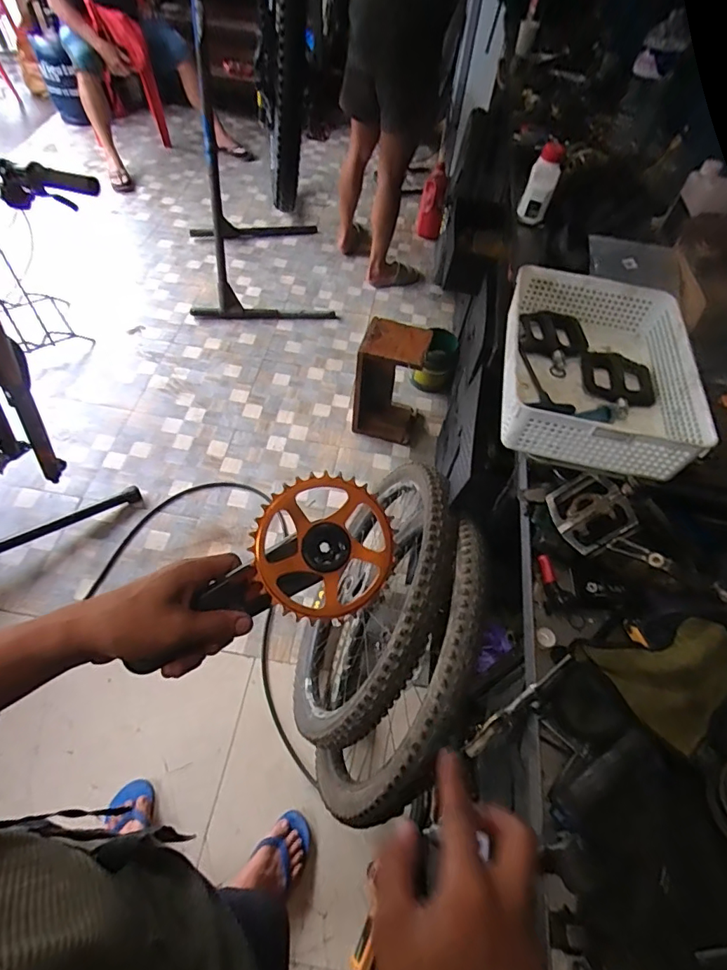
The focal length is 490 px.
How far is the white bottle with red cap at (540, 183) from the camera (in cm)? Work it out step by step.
Edges: (557, 140), (526, 225)
Real size: about 20.5 cm
Size in pixels = sqrt((557 - 526)^2 + (225 - 140)^2) = 90 px
Distance = focal length * real size / size in pixels = 490 * 20.5 / 90 = 111.6 cm
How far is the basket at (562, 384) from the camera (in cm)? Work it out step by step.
Edges: (500, 424), (715, 425)
Real size: about 30.9 cm
Size in pixels = sqrt((715 - 500)^2 + (425 - 424)^2) = 215 px
Distance = focal length * real size / size in pixels = 490 * 30.9 / 215 = 70.4 cm
